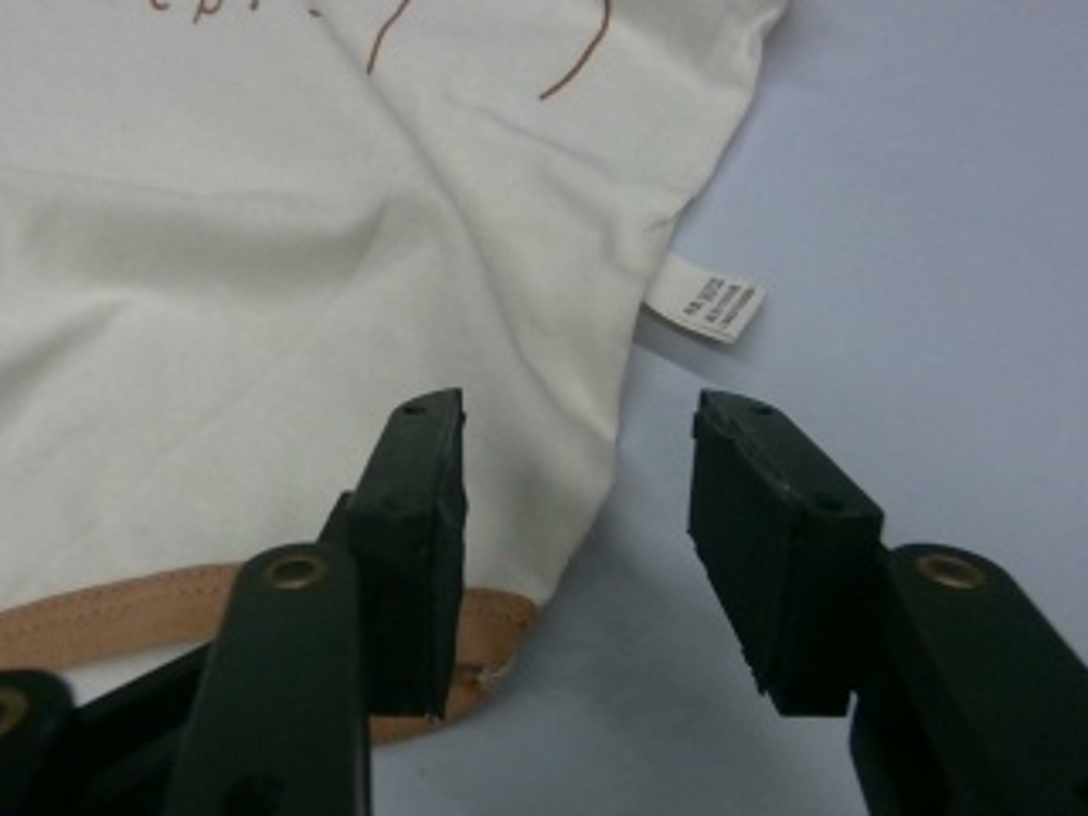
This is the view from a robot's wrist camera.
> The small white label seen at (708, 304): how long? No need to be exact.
Approximately 21 mm.
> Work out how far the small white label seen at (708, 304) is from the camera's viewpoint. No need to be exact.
Approximately 148 mm.
